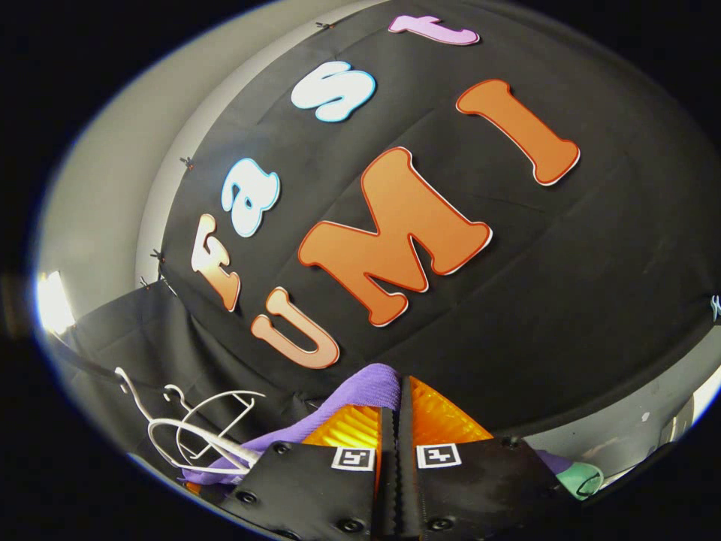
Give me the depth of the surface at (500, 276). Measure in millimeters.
~484 millimetres

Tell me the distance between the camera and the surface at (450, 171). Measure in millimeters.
~449 millimetres

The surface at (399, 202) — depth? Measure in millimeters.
~502 millimetres

